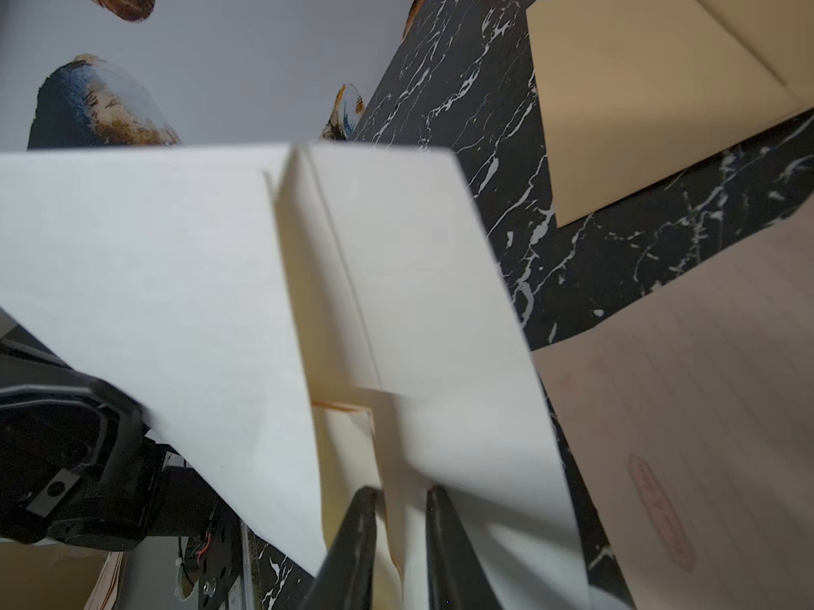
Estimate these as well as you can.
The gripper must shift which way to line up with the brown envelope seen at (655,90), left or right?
Right
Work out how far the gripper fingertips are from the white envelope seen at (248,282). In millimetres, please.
70 mm
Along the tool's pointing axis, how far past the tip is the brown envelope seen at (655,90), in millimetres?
144 mm
